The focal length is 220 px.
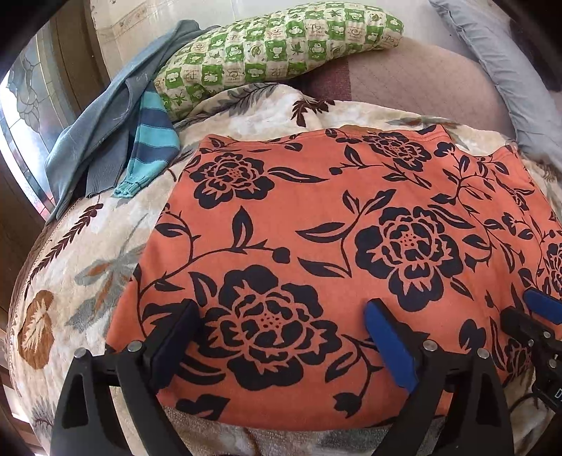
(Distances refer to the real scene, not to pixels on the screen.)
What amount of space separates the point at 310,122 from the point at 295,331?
0.266 m

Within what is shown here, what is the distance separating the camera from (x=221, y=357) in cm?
9.5

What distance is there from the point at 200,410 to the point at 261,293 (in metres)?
0.074

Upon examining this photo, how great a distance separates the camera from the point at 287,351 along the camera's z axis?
9.7 centimetres

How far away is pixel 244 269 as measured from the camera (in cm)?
12.9

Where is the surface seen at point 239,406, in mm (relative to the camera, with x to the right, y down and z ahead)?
(-19, 77, 78)

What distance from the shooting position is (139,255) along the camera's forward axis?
0.170 m

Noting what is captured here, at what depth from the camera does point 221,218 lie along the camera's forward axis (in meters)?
0.150

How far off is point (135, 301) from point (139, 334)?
0.073ft

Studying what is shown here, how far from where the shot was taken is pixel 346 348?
95 millimetres

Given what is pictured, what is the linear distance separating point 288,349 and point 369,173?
0.148 m

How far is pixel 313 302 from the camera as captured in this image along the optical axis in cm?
11.4

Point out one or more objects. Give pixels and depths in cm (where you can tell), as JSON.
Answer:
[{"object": "teal striped sleeve", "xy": [151, 147], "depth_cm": 28.5}, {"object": "window", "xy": [20, 116]}, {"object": "green checked pillow", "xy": [277, 41]}, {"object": "grey-blue garment", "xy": [101, 130]}, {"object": "floral blanket", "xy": [87, 266]}]

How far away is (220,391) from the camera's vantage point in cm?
8.3

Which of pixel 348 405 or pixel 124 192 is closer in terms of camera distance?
pixel 348 405

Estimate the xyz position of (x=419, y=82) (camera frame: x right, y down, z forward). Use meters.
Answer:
(0.297, -0.338, 0.289)

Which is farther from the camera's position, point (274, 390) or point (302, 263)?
point (302, 263)

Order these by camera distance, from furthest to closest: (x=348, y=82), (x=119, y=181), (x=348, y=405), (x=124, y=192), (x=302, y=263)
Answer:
1. (x=348, y=82)
2. (x=119, y=181)
3. (x=124, y=192)
4. (x=302, y=263)
5. (x=348, y=405)
